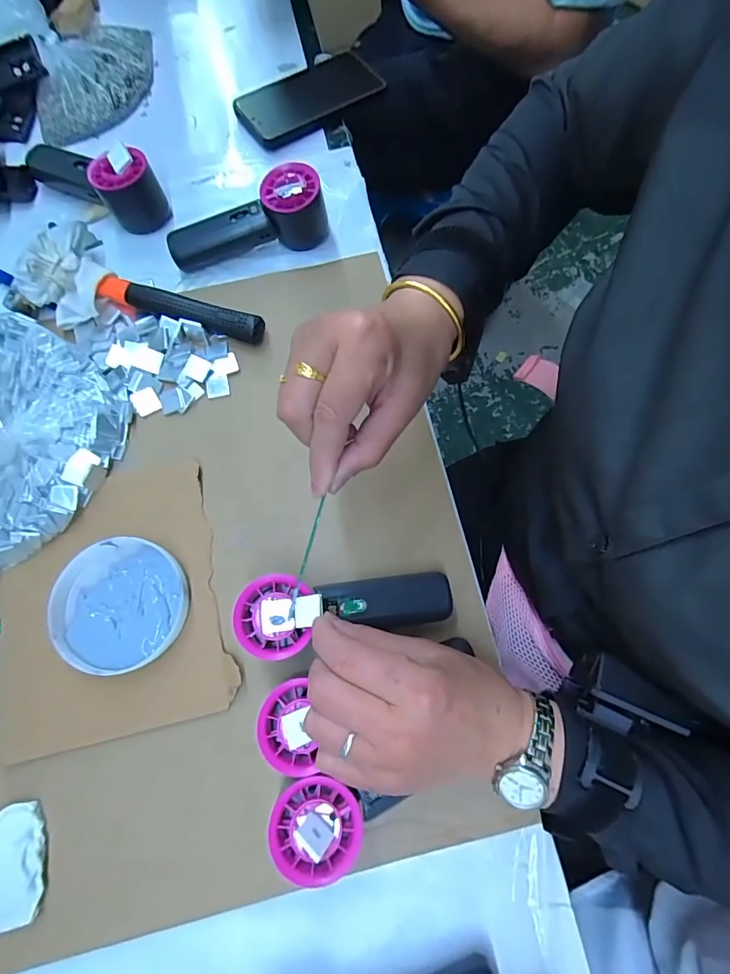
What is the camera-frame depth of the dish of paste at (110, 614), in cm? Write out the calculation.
Opposite edges: (47, 606), (189, 606)
Real size parallel to the image plane ≈ 11.2 cm
Apparent size = 189 - 47 = 142 px
Focal length ≈ 450 px
Distance from the camera = focal length × real size / apparent size = 450 × 11.2 / 142 = 35.5 cm
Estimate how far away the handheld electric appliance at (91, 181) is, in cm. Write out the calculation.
Opposite edges: (35, 145), (170, 220)
Real size parallel to the image plane ≈ 15.6 cm
Apparent size = √((170 - 35)² + (220 - 145)²) = 154 px
Distance from the camera = focal length × real size / apparent size = 450 × 15.6 / 154 = 45.6 cm
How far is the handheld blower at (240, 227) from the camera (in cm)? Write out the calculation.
Opposite edges: (166, 239), (326, 210)
Real size parallel to the image plane ≈ 16.3 cm
Apparent size = √((326 - 166)² + (239 - 210)²) = 163 px
Distance from the camera = focal length × real size / apparent size = 450 × 16.3 / 163 = 45.0 cm
